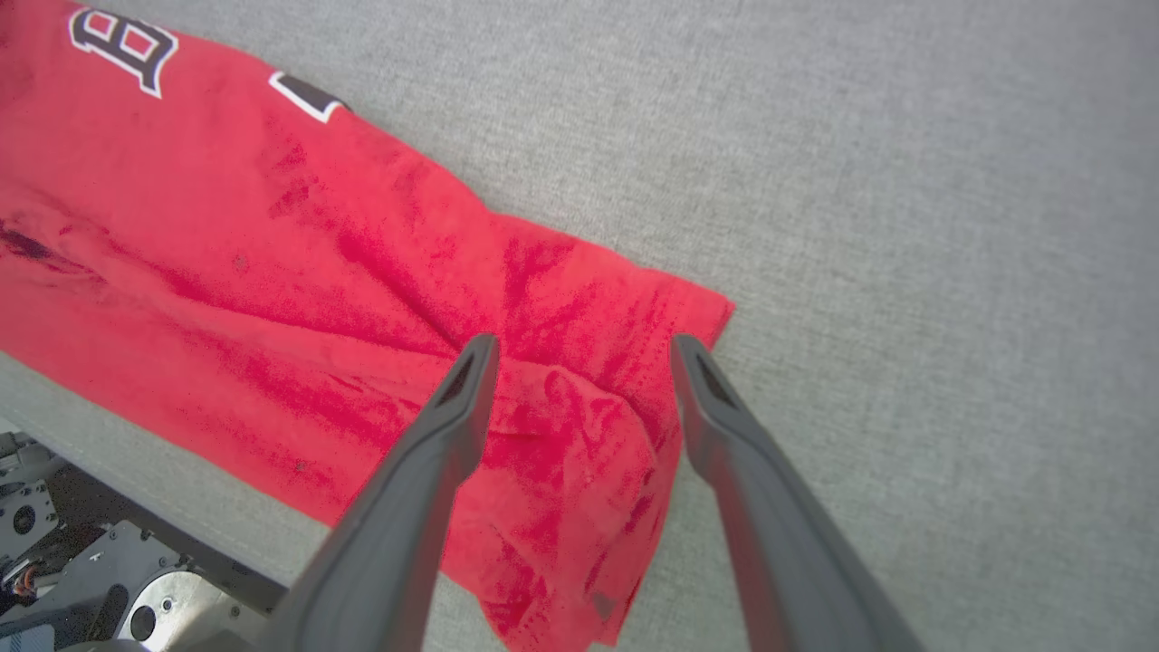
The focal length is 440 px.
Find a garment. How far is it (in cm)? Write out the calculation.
Position in the image: (272, 273)
Opposite edges: (230, 473), (399, 141)
Apparent span = sqrt((399 - 230)^2 + (473 - 141)^2) = 373 px
Actual span ≈ 12.9 cm
Depth = focal length * actual span / apparent span = 440 * 12.9 / 373 = 15.2 cm
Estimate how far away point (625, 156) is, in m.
0.16
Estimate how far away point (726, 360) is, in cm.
14.4
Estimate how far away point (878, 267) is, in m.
0.15
